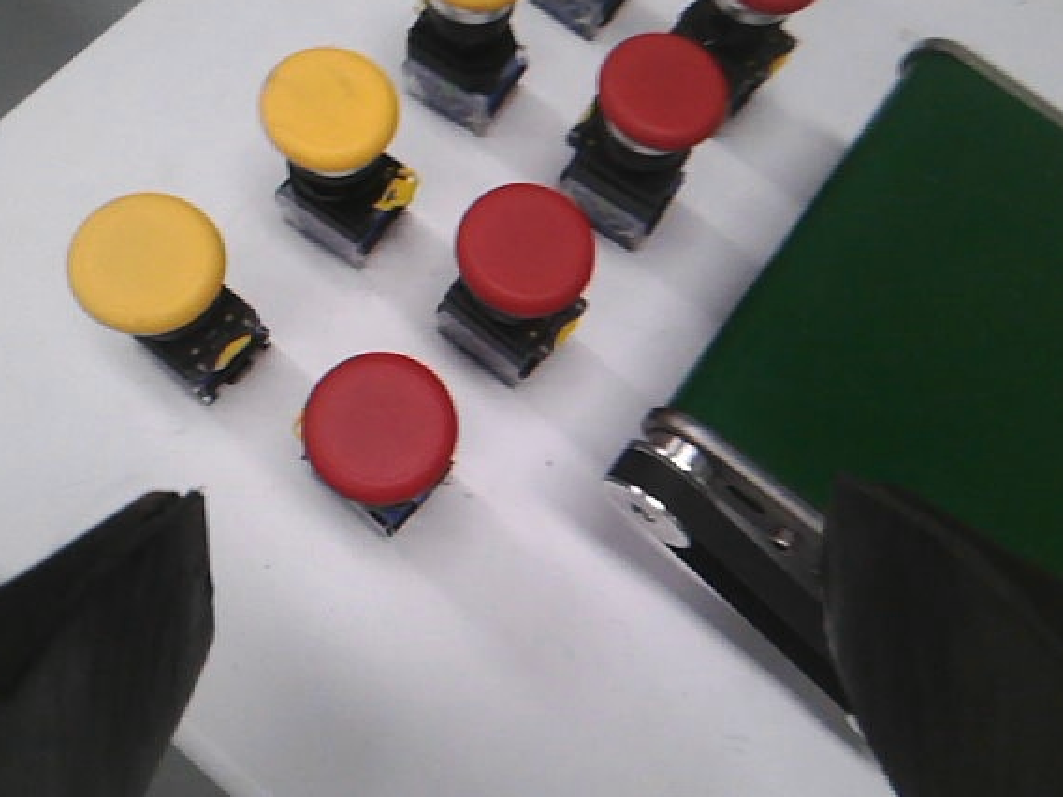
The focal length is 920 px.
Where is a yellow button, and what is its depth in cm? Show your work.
Location: (146, 264)
Opposite edges: (68, 263), (225, 263)
Span in pixels = 225 − 68 = 157 px
Physical span ≈ 3.8 cm
Depth = focal length × physical span / span in pixels = 920 × 3.8 / 157 = 22.3 cm
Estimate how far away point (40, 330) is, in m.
0.297
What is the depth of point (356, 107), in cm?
25.3
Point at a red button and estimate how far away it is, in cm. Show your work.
Location: (378, 416)
Opposite edges: (378, 352), (378, 506)
Span in pixels = 506 − 352 = 154 px
Physical span ≈ 3.8 cm
Depth = focal length × physical span / span in pixels = 920 × 3.8 / 154 = 22.7 cm
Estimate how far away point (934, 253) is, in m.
0.264
